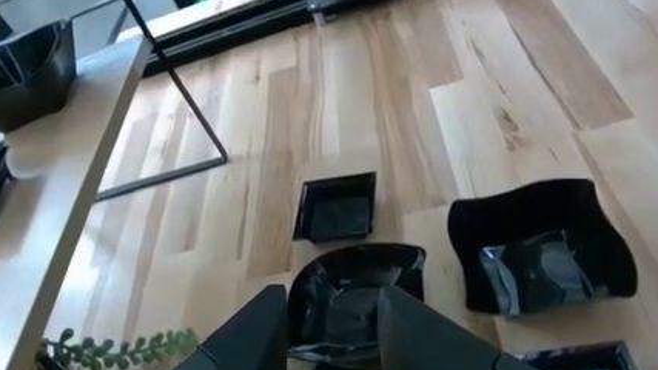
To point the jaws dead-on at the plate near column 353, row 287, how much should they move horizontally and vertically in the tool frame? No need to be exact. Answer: You'd move 3 cm to the right and 10 cm down.
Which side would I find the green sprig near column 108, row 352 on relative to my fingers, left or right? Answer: left
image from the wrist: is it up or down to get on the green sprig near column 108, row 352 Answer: Down, as the camera sees it.
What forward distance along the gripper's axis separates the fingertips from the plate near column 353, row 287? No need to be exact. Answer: Around 22 cm to go.
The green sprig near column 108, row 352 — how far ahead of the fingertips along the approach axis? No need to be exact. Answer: Close to 25 cm.
